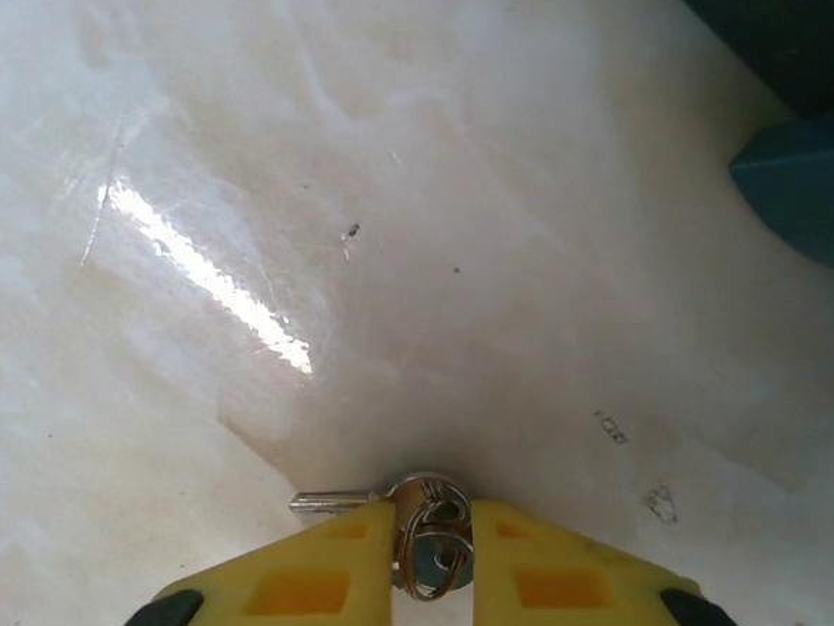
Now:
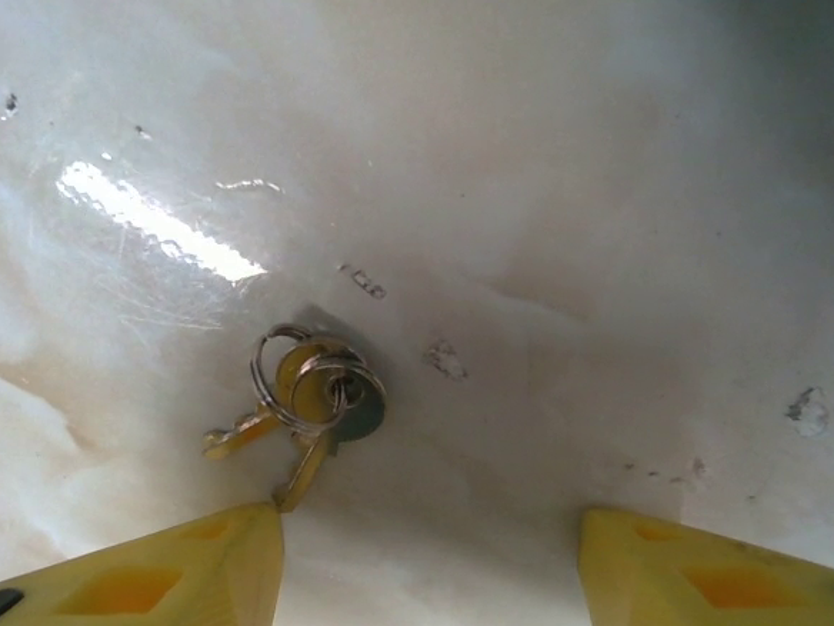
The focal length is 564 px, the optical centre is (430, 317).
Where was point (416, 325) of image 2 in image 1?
[644, 470]
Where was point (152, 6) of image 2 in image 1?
[501, 180]
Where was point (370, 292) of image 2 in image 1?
[613, 437]
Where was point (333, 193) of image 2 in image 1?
[606, 351]
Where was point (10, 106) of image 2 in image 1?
[352, 233]
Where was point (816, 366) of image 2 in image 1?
out of view
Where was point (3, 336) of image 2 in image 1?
[270, 417]
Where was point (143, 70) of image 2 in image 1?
[476, 226]
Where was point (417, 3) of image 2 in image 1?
[720, 219]
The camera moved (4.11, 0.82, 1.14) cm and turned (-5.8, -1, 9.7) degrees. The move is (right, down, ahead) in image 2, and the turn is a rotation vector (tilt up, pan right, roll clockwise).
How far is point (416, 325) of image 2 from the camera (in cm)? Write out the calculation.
Same point in image 1: (644, 470)
Lens distortion: small
Corrected for the turn = (644, 470) rotated by (5.8, 1, -9.7) degrees = (669, 373)
Parallax in x = 669 - 416 = 253 px
Pixels from centre = 669 - 430 = 239 px
Depth = (focal length · move right - pixels from centre · move ahead) / parallax = (564 · 4.11 - 239 · 1.14) / 253 = (2318.04 - 272.46) / 253 = 2045.58 / 253 = 8.1 cm
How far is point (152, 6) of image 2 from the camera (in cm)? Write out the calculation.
Same point in image 1: (501, 180)
Lens distortion: small
Corrected for the turn = (501, 180) rotated by (5.8, 1, -9.7) degrees = (484, 106)
Parallax in x = 484 - 152 = 332 px
Pixels from centre = 484 - 430 = 54 px
Depth = (focal length · move right - pixels from centre · move ahead) / parallax = (564 · 4.11 - 54 · 1.14) / 332 = (2318.04 - 61.56) / 332 = 2256.48 / 332 = 6.8 cm
